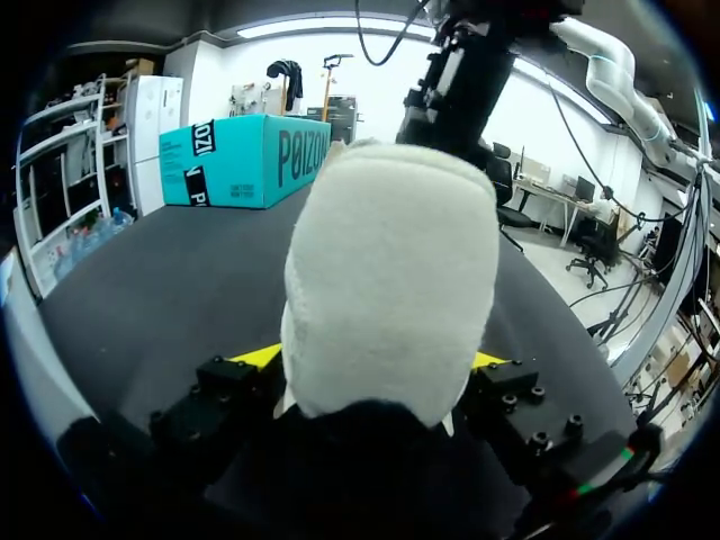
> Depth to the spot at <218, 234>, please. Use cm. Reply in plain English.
The z-distance from the camera to the spot at <218, 234> is 27 cm.
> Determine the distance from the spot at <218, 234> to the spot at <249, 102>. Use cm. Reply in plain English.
Going straight from the spot at <218, 234> to the spot at <249, 102> covers 343 cm.
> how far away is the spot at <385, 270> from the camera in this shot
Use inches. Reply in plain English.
From the viewpoint of this photo, the spot at <385, 270> is 2 in away.
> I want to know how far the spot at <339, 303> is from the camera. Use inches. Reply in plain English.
The spot at <339, 303> sits 2 in from the camera.
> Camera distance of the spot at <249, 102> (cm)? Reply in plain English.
The spot at <249, 102> appears at a camera distance of 245 cm.
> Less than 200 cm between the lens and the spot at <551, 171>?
no
